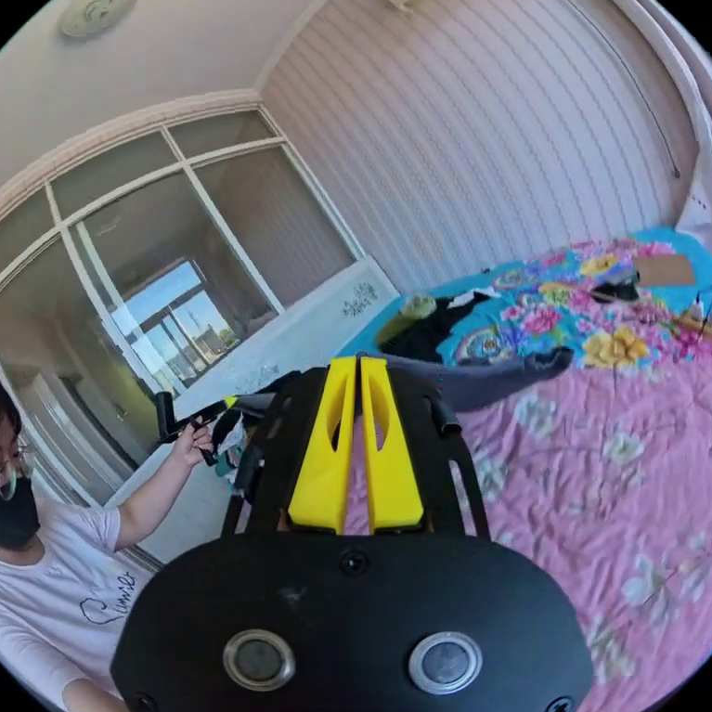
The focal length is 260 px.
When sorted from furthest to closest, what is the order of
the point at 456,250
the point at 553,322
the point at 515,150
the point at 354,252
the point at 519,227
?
the point at 354,252
the point at 456,250
the point at 519,227
the point at 515,150
the point at 553,322

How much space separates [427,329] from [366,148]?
1.57m

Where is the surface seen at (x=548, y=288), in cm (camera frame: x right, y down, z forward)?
(100.9, -35.6, 112.3)

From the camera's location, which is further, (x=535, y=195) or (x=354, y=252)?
(x=354, y=252)

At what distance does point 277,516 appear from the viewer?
0.06 m

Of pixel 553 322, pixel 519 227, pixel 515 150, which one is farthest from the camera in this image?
pixel 519 227

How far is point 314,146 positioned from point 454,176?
130.8 cm

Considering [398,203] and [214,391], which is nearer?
[214,391]

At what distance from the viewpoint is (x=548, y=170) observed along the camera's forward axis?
112.8 centimetres

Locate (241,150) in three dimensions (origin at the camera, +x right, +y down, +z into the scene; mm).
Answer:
(-991, -1794, 1729)

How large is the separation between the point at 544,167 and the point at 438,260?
3.654 feet

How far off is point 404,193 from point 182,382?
2.17 metres

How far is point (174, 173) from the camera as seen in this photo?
141.6 cm

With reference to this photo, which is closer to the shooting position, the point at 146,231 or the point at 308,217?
the point at 146,231

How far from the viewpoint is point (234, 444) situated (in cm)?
108.0

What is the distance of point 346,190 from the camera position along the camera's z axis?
6.800 feet

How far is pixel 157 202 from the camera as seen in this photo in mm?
1394

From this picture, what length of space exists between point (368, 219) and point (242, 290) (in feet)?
4.11

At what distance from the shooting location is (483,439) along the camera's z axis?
702 mm

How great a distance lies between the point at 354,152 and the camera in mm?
1787

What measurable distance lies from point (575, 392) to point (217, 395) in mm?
1774

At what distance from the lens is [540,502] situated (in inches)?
17.78

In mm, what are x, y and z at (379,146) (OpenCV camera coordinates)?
(187, -1642, 1653)
